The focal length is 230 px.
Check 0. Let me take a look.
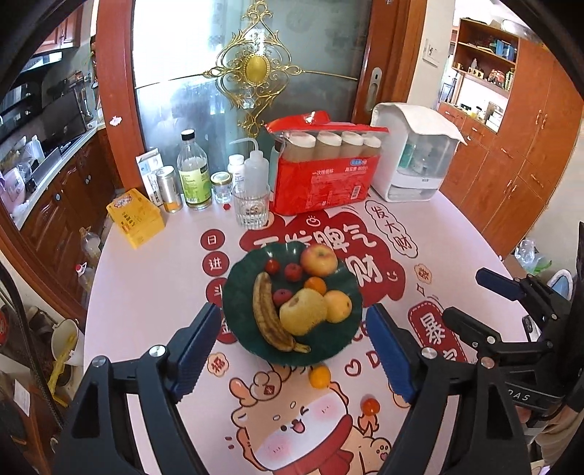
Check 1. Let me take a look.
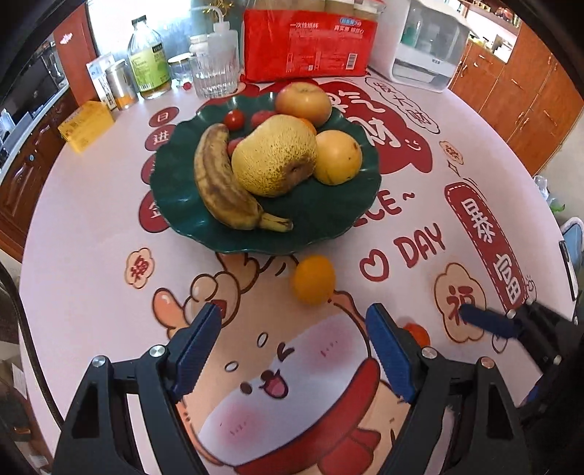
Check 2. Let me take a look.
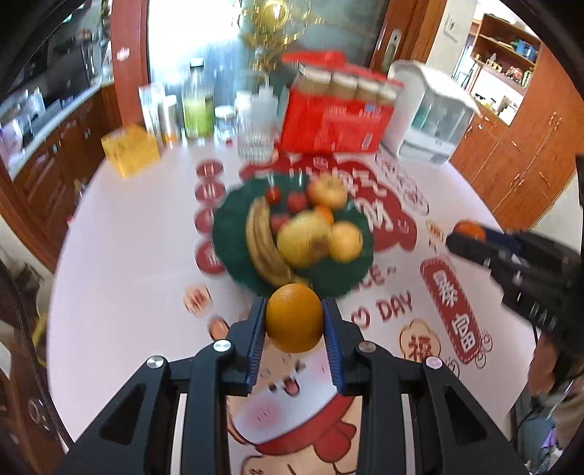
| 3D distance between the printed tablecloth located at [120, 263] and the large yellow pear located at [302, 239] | 27.1 cm. |
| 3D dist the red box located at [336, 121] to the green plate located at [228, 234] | 32.8 cm. |
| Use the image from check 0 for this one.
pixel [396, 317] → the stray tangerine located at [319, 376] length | 19.6 cm. |
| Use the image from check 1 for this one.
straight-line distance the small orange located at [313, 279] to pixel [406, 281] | 9.5 cm. |
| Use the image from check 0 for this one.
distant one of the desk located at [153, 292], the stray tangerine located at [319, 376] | The desk. |
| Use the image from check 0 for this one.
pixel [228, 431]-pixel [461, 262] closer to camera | Pixel [228, 431]. |
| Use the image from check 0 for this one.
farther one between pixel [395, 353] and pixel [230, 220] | Pixel [230, 220]. |
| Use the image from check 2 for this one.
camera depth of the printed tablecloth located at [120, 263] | 26.7 cm. |
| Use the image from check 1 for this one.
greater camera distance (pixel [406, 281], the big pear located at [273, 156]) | Pixel [406, 281]. |
